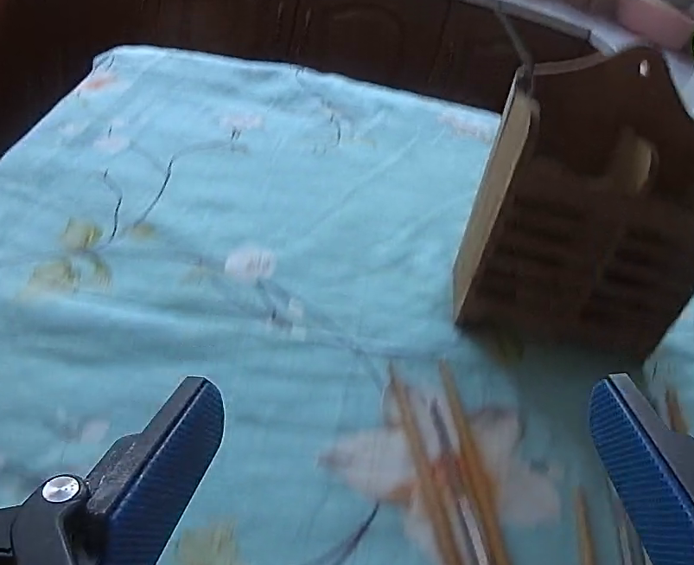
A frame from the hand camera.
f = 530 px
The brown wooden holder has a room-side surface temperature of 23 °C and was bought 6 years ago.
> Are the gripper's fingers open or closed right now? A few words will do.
The gripper is open.
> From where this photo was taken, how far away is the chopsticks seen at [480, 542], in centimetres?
21.1 cm
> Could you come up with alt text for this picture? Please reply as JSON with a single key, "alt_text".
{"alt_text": "A gripper with two blue-padded fingers above a floral cloth, with thin sticks and a brown wooden holder nearby"}
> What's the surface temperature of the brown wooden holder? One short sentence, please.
The brown wooden holder's surface temperature is 23 °C.
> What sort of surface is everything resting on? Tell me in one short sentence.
Everything is resting on a light blue cloth with a floral pattern.
